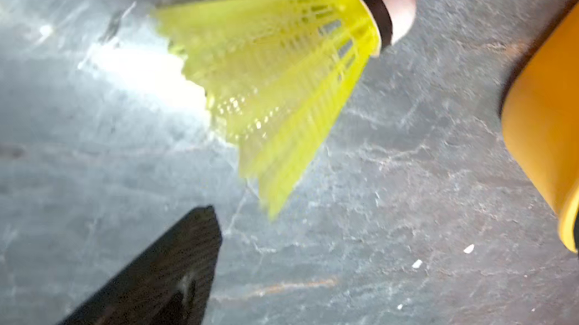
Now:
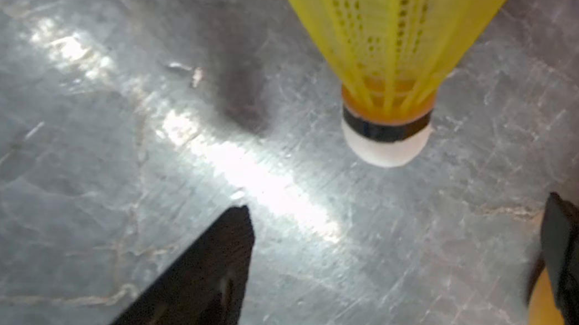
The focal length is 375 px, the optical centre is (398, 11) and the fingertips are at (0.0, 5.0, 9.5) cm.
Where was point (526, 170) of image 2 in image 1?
[502, 14]
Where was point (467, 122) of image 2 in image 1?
out of view
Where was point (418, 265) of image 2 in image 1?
[427, 93]
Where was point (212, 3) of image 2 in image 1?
out of view
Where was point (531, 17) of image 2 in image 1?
out of view
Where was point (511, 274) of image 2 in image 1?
[489, 93]
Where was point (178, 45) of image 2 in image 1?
out of view
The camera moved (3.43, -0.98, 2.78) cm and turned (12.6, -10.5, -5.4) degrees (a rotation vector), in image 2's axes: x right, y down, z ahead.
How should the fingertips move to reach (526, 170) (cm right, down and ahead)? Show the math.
Same point in image 1: (502, 14)
Lens distortion: small
Corrected for the turn = (502, 14) rotated by (-12.6, 10.5, 5.4) degrees = (581, 116)
Disparity in x = 581 - 526 = 55 px
Pixels from centre = 581 - 398 = 183 px
Depth = (focal length * move right - pixels from centre * move ahead) / disparity = (375 * 3.43 - 183 * 2.78) / 55 = (1286.25 - 508.74) / 55 = 777.51 / 55 = 14.1 cm
Right of the camera: about 4.9 cm
Down from the camera: about 5.7 cm
Offset = (right, down, depth) - fingertips = (4.9, 5.7, 14.1) - (0.0, 5.0, 9.5) = (4.9, 0.7, 4.6) cm
Is that point where the fingertips would close? no
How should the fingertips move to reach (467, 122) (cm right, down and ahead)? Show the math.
Same point in image 1: out of view, so can't triangulate
Estimated depth: about 13.1 cm
Right of the camera: about 2.4 cm
Down from the camera: about 3.6 cm
Offset = (right, down, depth) - fingertips = (2.4, 3.6, 13.1) - (0.0, 5.0, 9.5) = (2.4, -1.4, 3.6) cm
Is that point where the fingertips would close? no
